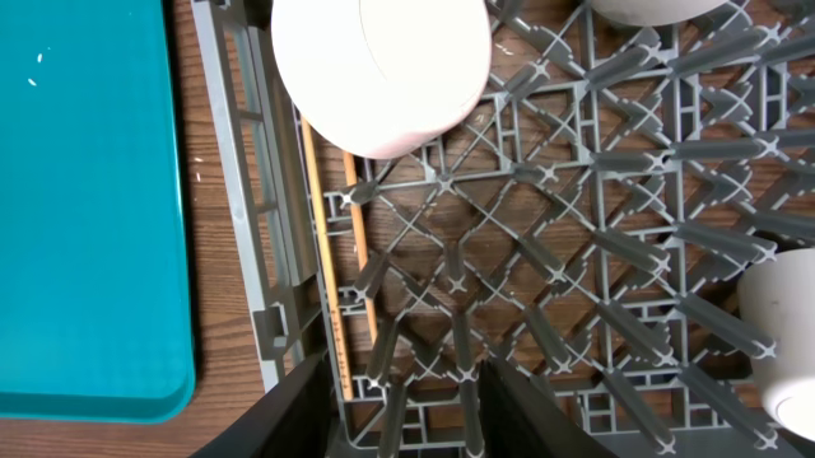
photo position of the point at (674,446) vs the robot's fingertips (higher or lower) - Lower.
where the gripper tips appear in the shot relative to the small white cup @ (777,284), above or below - Below.
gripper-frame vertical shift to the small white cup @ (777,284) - Down 55 millimetres.
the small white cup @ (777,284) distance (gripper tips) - 253 millimetres.
